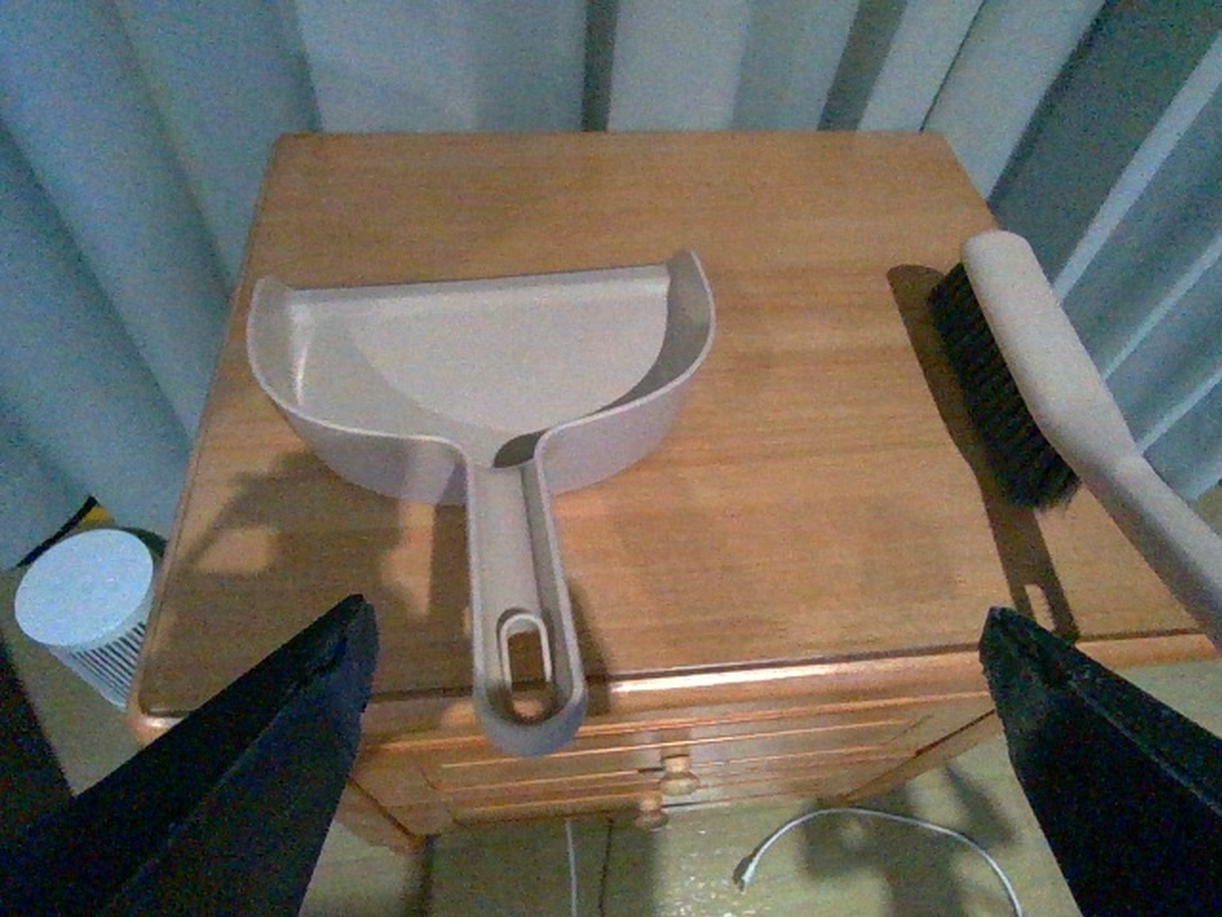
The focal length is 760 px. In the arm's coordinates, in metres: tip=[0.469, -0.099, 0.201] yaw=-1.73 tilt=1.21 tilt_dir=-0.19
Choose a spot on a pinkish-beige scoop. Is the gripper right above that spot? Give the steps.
Pinkish-beige scoop: at (487, 392)
Spot straight below the gripper: (585, 908)
Error right in the picture: about -0.056 m
Error up in the picture: about 0.228 m
Picture right, in the arm's axes = (cos(yaw), sin(yaw)) = (cos(-1.73), sin(-1.73)) = (-0.159, -0.987)
Picture up, in the arm's axes = (-sin(yaw), cos(yaw)) = (0.987, -0.159)
Move = error right * picture right + error up * picture up = -0.056 * (-0.159, -0.987) + 0.228 * (0.987, -0.159) = (0.234, 0.019) m
Goal = tip + move = (0.469, -0.099) + (0.234, 0.019) = (0.703, -0.080) m
Distance to move = sqrt(0.234^2 + 0.019^2) = 0.235 m
Lined up (within 0.02 m)? 0.235 >= 0.02, so no
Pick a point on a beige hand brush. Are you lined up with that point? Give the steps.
Beige hand brush: at (1041, 373)
Spot straight below the gripper: (585, 908)
Error right in the picture: about 0.201 m
Error up in the picture: about 0.207 m
Picture right, in the arm's axes = (cos(yaw), sin(yaw)) = (cos(-1.73), sin(-1.73)) = (-0.159, -0.987)
Picture up, in the arm's axes = (-sin(yaw), cos(yaw)) = (0.987, -0.159)
Move = error right * picture right + error up * picture up = 0.201 * (-0.159, -0.987) + 0.207 * (0.987, -0.159) = (0.172, -0.231) m
Goal = tip + move = (0.469, -0.099) + (0.172, -0.231) = (0.641, -0.330) m
Distance to move = sqrt(0.172^2 + (-0.231)^2) = 0.288 m
Lined up (within 0.02 m)? 0.288 >= 0.02, so no
